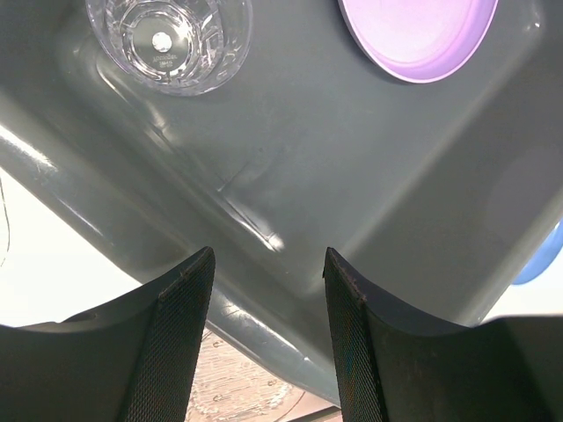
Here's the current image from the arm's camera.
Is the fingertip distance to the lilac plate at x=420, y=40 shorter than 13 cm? no
